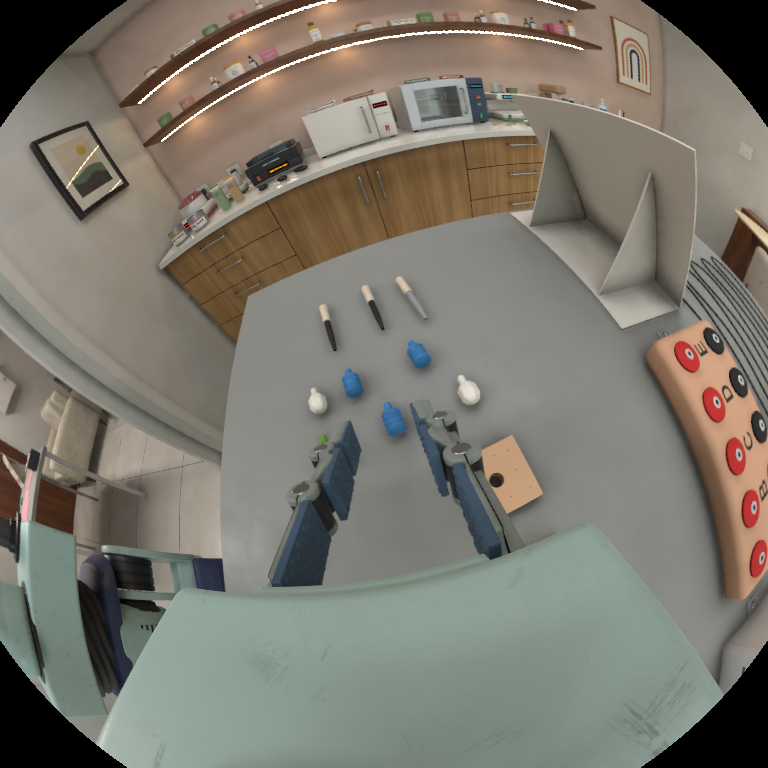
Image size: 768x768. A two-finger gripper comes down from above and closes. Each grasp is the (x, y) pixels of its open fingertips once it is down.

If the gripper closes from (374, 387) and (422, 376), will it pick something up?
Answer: No

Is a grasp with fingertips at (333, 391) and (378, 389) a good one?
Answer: Yes

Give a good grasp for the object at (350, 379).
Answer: [[337, 394], [373, 380]]

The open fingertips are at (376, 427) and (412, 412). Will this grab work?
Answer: Yes

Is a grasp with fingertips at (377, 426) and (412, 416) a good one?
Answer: Yes

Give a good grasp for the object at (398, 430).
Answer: [[374, 427], [415, 412]]

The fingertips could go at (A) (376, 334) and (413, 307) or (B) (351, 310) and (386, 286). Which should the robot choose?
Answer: B

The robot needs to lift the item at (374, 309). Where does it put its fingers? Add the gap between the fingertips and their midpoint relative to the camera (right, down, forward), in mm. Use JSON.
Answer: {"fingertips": [[362, 313], [386, 303]], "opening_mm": 31, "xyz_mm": [-11, -92, 330]}

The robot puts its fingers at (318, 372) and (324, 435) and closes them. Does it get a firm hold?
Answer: Yes

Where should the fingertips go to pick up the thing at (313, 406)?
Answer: [[304, 406], [338, 397]]

